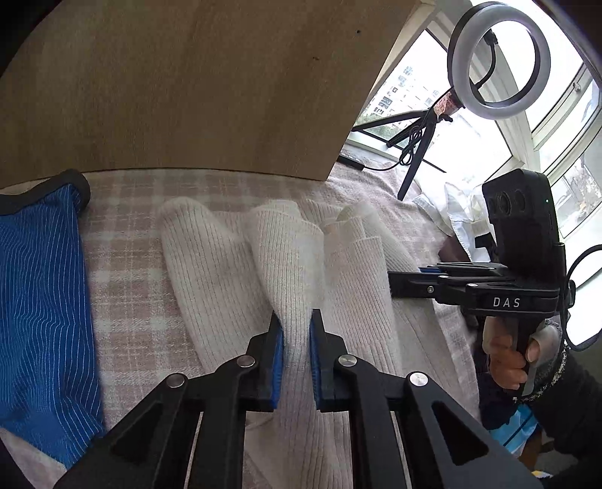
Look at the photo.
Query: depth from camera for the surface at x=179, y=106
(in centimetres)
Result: The surface at x=179, y=106 sits about 16.6 centimeters away.
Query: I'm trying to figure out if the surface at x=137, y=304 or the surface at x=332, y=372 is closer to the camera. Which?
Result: The surface at x=332, y=372 is closest.
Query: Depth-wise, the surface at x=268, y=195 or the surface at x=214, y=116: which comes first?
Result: The surface at x=214, y=116 is nearer the lens.
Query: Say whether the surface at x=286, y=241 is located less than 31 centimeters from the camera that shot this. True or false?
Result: true
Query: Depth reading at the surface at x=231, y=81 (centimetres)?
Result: Looks like 16.7 centimeters.
